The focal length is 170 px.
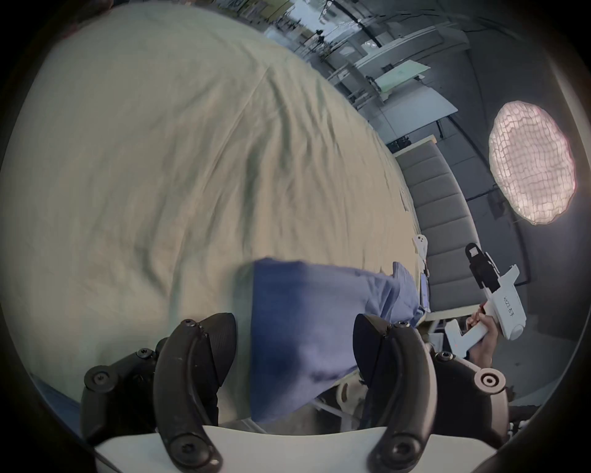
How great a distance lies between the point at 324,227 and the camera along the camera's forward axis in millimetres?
221

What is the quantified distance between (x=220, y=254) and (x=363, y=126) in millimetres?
892

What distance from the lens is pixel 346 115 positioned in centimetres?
54.1

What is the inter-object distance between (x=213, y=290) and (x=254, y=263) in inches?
1.58

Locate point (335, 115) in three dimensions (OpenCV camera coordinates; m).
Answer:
(0.121, -0.370, 0.440)

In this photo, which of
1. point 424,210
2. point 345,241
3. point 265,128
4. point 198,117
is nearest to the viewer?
point 198,117

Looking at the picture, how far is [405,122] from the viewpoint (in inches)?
84.06

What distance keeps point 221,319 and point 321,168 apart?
0.249m

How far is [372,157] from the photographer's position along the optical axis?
0.566m

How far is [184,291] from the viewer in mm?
97

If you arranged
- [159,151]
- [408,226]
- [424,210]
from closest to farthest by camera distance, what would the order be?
[159,151] < [408,226] < [424,210]

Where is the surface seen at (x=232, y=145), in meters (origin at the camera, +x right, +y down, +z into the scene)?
(-0.065, -0.095, 0.157)

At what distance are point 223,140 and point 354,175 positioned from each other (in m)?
0.291

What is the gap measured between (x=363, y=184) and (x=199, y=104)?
0.367m

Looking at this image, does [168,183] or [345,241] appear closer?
[168,183]

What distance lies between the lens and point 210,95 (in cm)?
15.1

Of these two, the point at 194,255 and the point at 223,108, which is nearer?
the point at 194,255

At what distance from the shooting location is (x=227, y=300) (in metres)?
0.118

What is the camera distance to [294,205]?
0.638 ft

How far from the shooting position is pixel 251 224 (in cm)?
15.0

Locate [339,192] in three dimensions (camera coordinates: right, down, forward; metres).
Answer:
(0.074, -0.075, 0.282)

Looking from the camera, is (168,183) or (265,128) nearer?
(168,183)

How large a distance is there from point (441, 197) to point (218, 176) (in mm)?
1171
